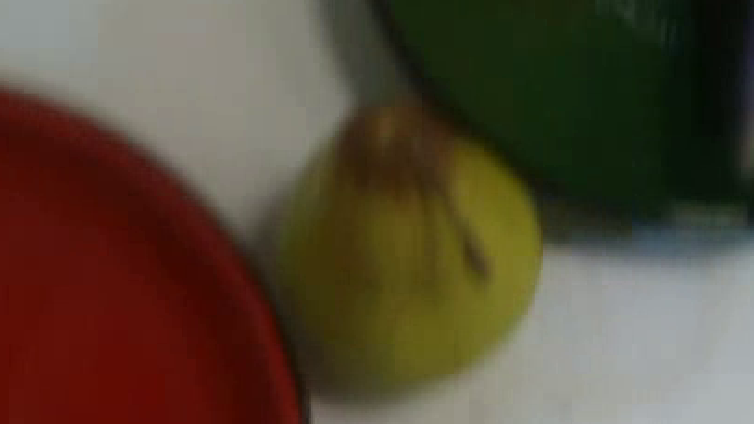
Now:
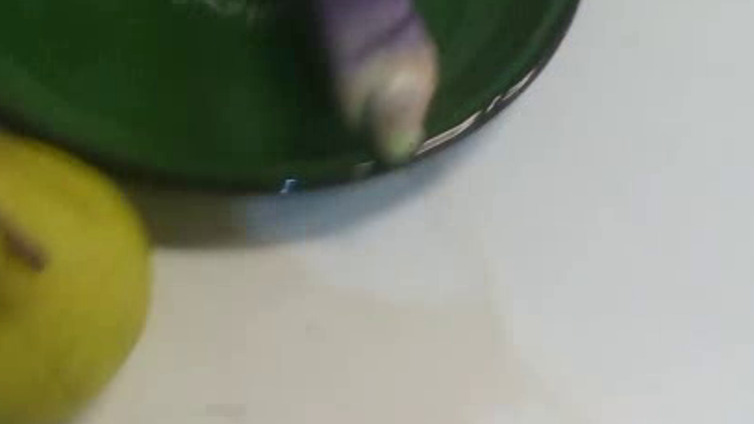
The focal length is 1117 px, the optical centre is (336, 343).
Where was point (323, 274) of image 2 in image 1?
[671, 293]
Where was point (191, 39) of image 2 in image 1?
[602, 49]
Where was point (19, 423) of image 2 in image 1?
[411, 376]
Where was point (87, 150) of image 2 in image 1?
[505, 149]
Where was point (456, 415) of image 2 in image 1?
out of view
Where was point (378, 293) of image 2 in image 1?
[717, 322]
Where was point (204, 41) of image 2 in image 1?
[613, 53]
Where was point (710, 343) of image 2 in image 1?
out of view
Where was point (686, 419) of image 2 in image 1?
out of view
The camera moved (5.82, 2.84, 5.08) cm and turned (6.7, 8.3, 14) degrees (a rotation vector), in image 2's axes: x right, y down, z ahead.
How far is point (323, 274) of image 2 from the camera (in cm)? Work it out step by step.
Match in image 1: (671, 293)
Lens distortion: small
Corrected for the turn = (671, 293) rotated by (-6.7, -8.3, -14) degrees = (496, 365)
Parallax in x = 496 − 323 = 173 px
Pixels from centre = 496 − 336 = 160 px
Depth = (focal length × move right − pixels from centre × move ahead) / parallax = (1117 × 5.82 − 160 × 5.08) / 173 = (6500.94 − 812.8) / 173 = 5688.14 / 173 = 32.9 cm
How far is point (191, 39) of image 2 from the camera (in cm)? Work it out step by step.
Match in image 1: (602, 49)
Lens distortion: small
Corrected for the turn = (602, 49) rotated by (-6.7, -8.3, -14) degrees = (373, 155)
Parallax in x = 373 − 191 = 182 px
Pixels from centre = 373 − 336 = 37 px
Depth = (focal length × move right − pixels from centre × move ahead) / parallax = (1117 × 5.82 − 37 × 5.08) / 182 = (6500.94 − 187.96) / 182 = 6312.98 / 182 = 34.7 cm
